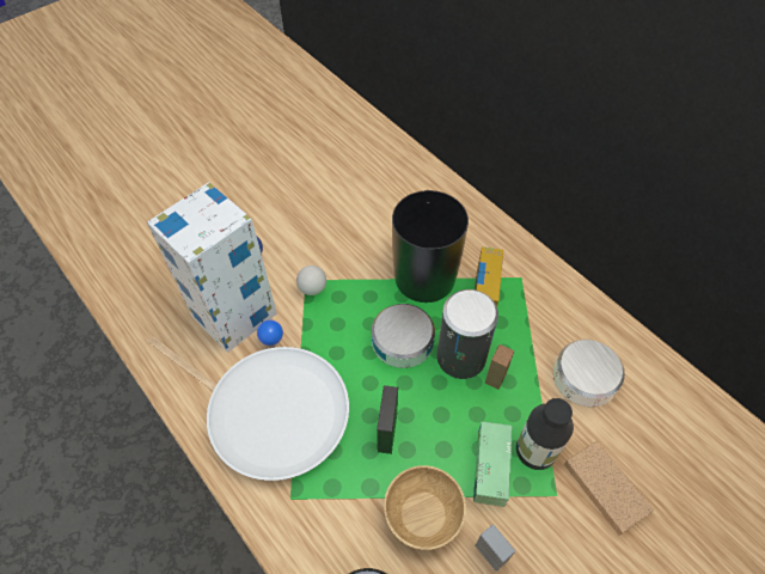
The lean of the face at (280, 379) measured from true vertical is 90°.
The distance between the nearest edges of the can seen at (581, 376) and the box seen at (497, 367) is 6 centimeters.
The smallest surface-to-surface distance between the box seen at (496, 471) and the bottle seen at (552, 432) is 1 centimeter.
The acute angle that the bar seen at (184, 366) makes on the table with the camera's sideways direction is 37°.
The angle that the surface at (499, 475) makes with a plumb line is 90°.
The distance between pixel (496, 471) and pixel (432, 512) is 9 centimeters.
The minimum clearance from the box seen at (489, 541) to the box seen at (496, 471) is 3 centimeters.
